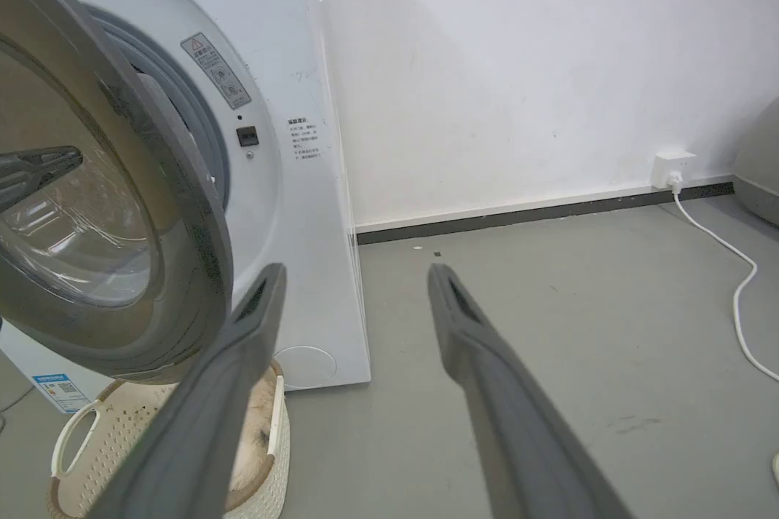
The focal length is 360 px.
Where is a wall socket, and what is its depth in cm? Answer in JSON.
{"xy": [673, 161], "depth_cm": 93.8}
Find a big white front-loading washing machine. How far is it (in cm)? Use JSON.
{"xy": [269, 119], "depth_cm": 39.4}
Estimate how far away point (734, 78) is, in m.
0.845
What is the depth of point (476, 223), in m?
1.033
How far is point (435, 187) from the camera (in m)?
0.972
